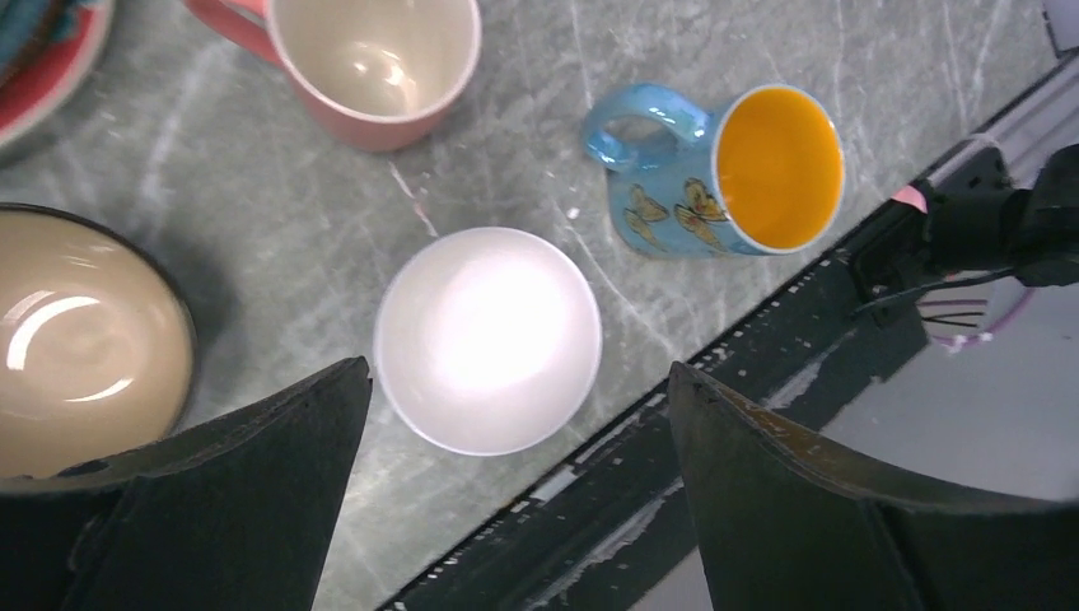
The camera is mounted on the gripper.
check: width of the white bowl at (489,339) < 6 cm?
no
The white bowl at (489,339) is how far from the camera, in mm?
316 mm
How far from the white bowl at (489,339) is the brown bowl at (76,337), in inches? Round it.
8 in
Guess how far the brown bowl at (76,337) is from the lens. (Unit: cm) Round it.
26 cm
